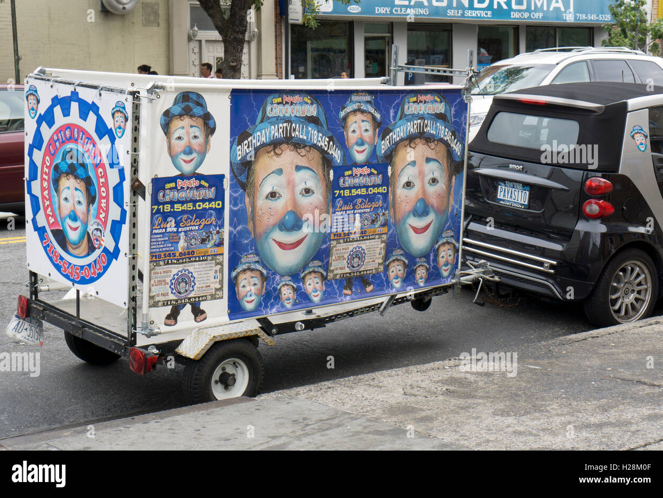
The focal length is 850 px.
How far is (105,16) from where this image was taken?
2058 centimetres

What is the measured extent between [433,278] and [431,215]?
508 mm

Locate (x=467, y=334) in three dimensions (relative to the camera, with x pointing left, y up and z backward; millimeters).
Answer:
(-1214, -756, -7586)

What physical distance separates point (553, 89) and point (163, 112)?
4.36 metres

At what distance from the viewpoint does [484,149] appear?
8.20 m

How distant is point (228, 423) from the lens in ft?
16.0

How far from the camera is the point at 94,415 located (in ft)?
18.6

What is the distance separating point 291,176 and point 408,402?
1.67 metres

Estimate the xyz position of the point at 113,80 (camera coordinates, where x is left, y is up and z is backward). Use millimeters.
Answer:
(1622, 1252, -6332)

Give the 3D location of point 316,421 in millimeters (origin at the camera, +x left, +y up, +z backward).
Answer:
(86, -993, -4910)

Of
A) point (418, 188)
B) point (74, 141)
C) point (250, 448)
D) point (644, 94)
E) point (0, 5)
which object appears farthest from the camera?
point (0, 5)

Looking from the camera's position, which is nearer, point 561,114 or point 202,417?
point 202,417

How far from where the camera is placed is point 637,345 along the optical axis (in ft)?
21.4

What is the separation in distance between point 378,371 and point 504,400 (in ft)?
4.39

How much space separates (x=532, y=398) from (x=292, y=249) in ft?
6.07

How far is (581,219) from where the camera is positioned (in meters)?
7.31

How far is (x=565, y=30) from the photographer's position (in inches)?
1080

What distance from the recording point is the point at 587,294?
7.37 meters

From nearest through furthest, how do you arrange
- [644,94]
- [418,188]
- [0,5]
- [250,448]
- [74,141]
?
[250,448] → [74,141] → [418,188] → [644,94] → [0,5]

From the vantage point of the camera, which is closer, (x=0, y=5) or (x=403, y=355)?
(x=403, y=355)

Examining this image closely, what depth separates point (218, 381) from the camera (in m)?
5.49

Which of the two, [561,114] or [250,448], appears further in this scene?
[561,114]
